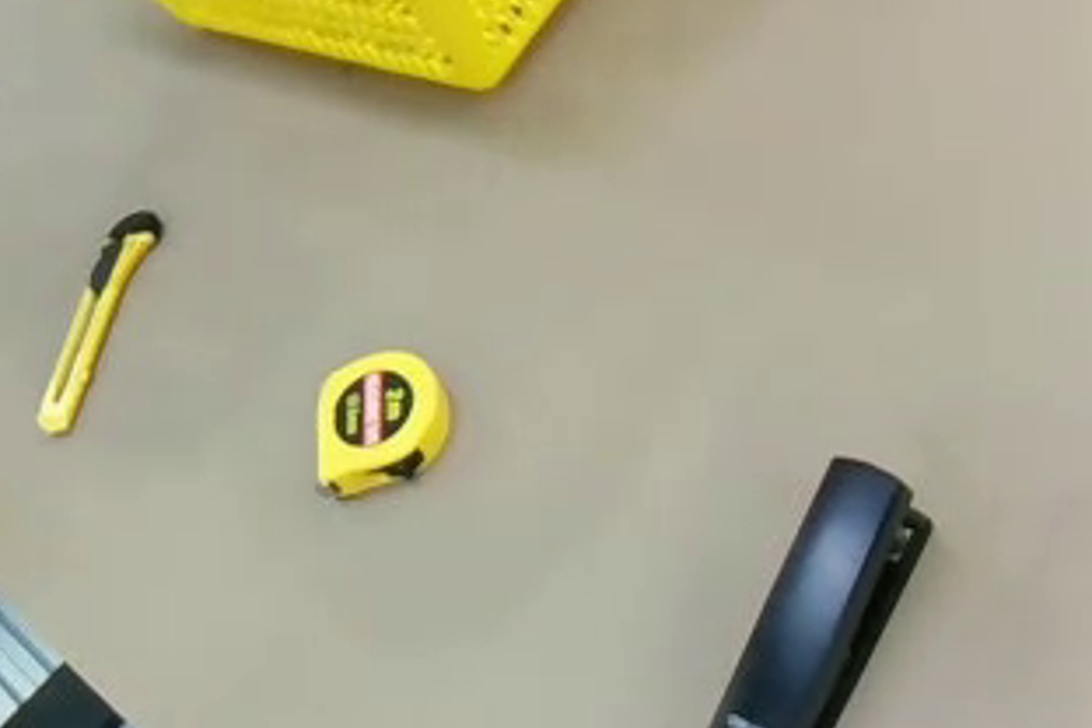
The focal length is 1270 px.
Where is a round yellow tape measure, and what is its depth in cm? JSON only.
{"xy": [383, 407], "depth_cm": 54.9}
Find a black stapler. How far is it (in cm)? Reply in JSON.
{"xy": [855, 547], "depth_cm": 39.0}
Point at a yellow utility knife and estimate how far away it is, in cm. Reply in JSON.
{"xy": [134, 232], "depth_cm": 71.0}
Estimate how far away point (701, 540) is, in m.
0.472
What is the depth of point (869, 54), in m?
0.541
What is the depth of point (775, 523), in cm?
46.0
